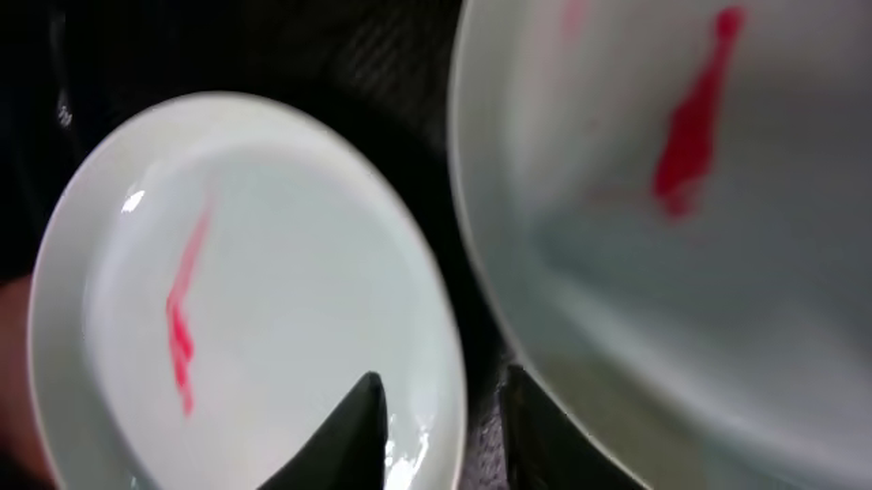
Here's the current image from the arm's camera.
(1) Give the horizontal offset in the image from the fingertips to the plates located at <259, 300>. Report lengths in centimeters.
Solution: left by 6.2 centimeters
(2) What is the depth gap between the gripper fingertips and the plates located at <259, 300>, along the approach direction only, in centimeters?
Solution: 6.3 centimeters
